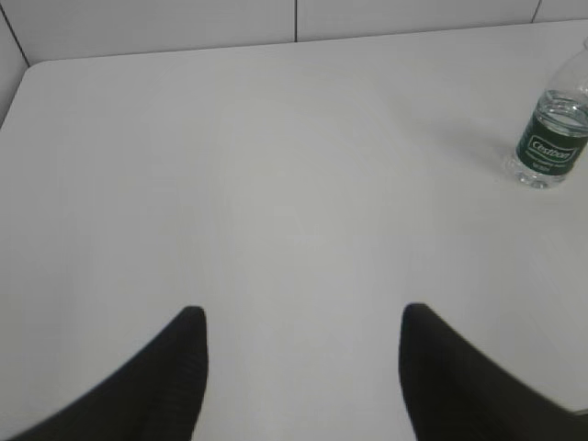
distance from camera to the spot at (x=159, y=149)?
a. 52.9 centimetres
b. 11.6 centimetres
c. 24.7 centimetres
a

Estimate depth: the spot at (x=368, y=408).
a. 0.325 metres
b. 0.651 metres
a

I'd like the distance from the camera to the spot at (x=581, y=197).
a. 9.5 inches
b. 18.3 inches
b

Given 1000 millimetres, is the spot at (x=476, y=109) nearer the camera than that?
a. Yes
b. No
a

